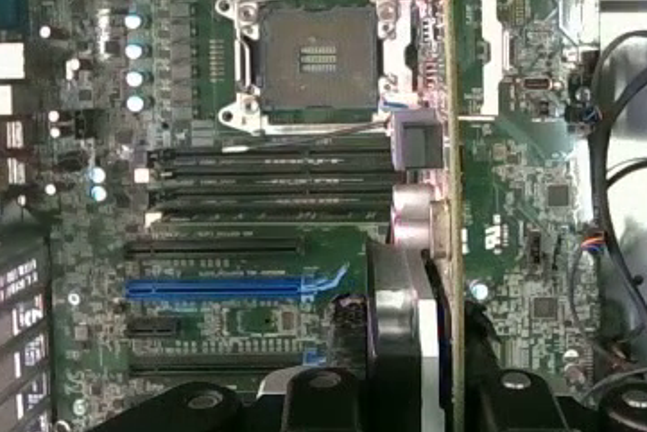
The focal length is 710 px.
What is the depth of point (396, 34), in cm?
35.0
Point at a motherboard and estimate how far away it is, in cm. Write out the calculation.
Pixel: (223, 72)
Edge pixels: (20, 154), (579, 154)
Span in pixels = 579 - 20 = 559 px
Actual span ≈ 28.2 cm
Distance = focal length × actual span / span in pixels = 710 × 28.2 / 559 = 35.8 cm
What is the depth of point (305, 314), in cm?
36.4
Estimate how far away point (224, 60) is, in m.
0.358
